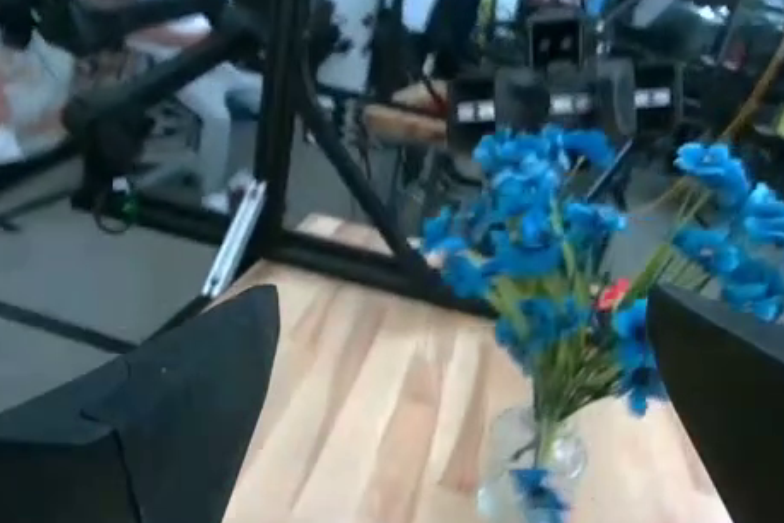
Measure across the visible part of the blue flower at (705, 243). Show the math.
Actual span ≈ 3.7 cm
Opposite edges: (684, 229), (736, 265)
Span in the image = √((736 - 684)² + (265 - 229)²) = 63 px
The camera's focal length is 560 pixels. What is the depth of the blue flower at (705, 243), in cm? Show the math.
Distance = focal length × actual span / span in the image = 560 × 3.7 / 63 = 32.9 cm
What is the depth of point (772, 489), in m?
0.08
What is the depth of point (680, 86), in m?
0.44
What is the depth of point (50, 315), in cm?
187.7
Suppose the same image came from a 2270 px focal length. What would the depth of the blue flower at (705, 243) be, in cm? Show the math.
Distance = focal length × actual span / span in the image = 2270 × 3.7 / 63 = 133.3 cm
